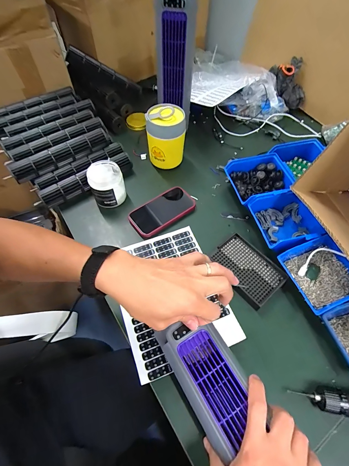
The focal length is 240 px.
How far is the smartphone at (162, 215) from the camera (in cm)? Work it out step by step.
Opposite edges: (134, 229), (190, 195)
Physical size across the line of sight ≈ 15.1 cm
Size in pixels = √((190 − 134)² + (229 − 195)²) = 66 px
Distance from the camera = focal length × physical size ÷ size in pixels = 240 × 15.1 ÷ 66 = 54.9 cm
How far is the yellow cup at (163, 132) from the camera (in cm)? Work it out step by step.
Opposite edges: (164, 103), (169, 169)
Physical size across the line of sight ≈ 16.7 cm
Size in pixels = √((169 − 164)² + (169 − 103)²) = 66 px
Distance from the camera = focal length × physical size ÷ size in pixels = 240 × 16.7 ÷ 66 = 60.7 cm
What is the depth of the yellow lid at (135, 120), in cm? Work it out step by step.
Opposite edges: (125, 121), (145, 121)
Physical size across the line of sight ≈ 6.3 cm
Size in pixels = 145 − 125 = 20 px
Distance from the camera = focal length × physical size ÷ size in pixels = 240 × 6.3 ÷ 20 = 75.6 cm
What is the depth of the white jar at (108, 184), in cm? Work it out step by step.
Opposite edges: (97, 161), (116, 207)
Physical size across the line of sight ≈ 11.5 cm
Size in pixels = √((116 − 97)² + (207 − 161)²) = 50 px
Distance from the camera = focal length × physical size ÷ size in pixels = 240 × 11.5 ÷ 50 = 55.2 cm
